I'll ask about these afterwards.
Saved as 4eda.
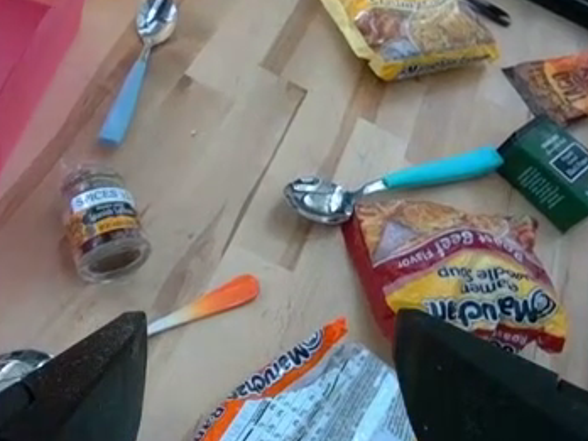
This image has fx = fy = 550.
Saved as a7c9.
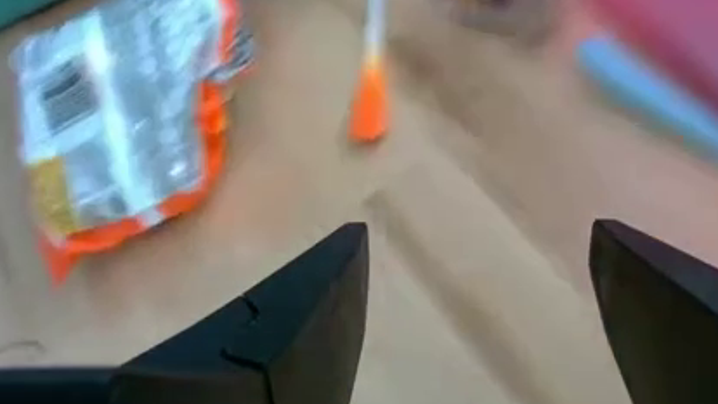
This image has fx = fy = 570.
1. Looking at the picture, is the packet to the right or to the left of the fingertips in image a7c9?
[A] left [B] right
[A]
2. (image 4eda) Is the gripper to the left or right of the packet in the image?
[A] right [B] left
[B]
